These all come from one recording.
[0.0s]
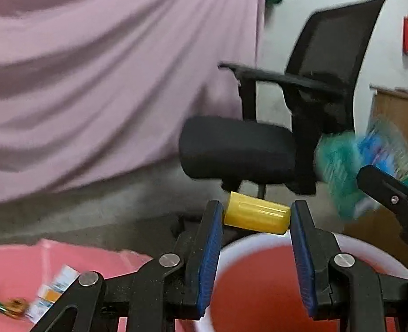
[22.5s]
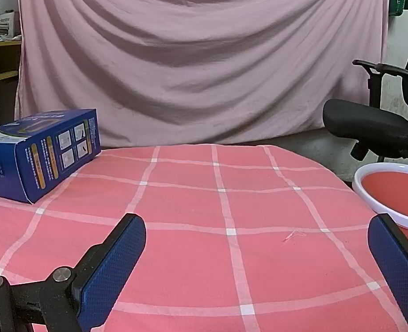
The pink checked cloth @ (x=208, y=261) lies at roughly 22.9cm from the camera.
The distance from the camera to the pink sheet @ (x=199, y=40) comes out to 105.8cm.
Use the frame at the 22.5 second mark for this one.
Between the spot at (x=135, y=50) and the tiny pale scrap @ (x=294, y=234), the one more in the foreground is the tiny pale scrap @ (x=294, y=234).
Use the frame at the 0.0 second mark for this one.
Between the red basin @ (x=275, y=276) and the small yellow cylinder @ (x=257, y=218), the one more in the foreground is the small yellow cylinder.
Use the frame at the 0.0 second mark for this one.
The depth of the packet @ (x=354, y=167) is 16.1cm.
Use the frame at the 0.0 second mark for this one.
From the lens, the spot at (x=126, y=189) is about 113.6cm away.
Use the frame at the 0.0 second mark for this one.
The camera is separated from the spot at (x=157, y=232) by 115.2cm.
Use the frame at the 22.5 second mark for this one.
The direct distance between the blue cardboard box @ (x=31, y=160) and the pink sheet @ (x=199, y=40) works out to 95.7cm.
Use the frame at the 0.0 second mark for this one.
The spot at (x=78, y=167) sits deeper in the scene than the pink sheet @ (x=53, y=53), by 16.8cm.
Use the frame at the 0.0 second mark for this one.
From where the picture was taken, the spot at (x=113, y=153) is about 99.9cm away.
